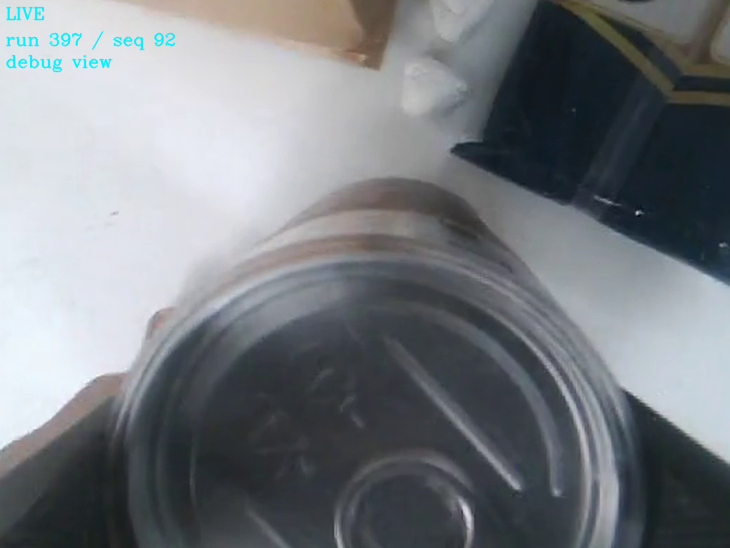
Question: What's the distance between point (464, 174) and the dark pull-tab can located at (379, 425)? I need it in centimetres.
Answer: Best guess: 16.6cm.

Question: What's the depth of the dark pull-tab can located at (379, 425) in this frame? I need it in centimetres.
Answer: Somewhere near 8.1cm.

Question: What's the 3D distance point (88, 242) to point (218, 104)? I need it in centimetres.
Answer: Approximately 6.9cm.

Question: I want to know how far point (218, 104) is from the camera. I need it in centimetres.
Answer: Looks like 23.9cm.

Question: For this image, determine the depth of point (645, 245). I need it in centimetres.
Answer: 23.2cm.

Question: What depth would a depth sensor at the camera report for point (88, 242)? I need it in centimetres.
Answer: It's about 25.0cm away.

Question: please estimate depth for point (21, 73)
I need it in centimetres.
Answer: Somewhere near 24.4cm.

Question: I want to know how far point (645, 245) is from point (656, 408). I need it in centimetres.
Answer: About 5.6cm apart.

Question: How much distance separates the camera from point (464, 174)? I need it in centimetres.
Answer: Estimated at 23.4cm.

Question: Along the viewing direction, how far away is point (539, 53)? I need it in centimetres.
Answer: Somewhere near 21.0cm.

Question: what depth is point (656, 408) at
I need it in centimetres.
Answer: Maybe 23.9cm.

